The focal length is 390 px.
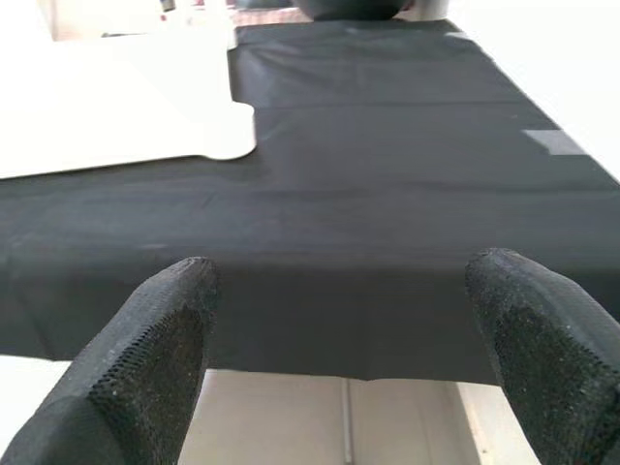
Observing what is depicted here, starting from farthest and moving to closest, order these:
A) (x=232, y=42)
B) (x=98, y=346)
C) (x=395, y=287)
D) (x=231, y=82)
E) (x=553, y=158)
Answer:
1. (x=232, y=42)
2. (x=231, y=82)
3. (x=553, y=158)
4. (x=395, y=287)
5. (x=98, y=346)

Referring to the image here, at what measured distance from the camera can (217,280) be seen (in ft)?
0.325

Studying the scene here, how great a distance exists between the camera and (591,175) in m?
0.308

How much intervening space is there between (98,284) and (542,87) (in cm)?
49.3

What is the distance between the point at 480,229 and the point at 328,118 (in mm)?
220

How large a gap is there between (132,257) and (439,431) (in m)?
0.765

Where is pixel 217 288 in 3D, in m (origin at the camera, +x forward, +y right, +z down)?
(0.098, -0.023, 0.015)

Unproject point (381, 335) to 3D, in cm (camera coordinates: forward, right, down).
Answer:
(25.2, 4.5, 6.9)

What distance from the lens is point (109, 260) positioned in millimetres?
245

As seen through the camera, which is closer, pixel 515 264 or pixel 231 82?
pixel 515 264

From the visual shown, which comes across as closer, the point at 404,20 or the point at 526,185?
the point at 526,185

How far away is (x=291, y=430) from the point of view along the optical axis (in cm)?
82.2

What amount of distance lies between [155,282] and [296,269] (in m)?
0.163

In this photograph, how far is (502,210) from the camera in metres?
0.276

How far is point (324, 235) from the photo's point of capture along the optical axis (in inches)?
10.21

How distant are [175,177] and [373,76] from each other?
0.353 meters

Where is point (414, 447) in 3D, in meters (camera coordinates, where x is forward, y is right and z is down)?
(0.788, 0.209, 0.442)

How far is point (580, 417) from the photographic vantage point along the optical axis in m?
0.060

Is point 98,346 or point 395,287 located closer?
point 98,346

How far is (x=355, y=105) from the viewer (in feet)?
1.487

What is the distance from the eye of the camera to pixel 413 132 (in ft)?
1.265

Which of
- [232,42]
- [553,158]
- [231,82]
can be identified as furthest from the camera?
[232,42]

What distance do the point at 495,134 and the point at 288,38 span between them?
581 mm
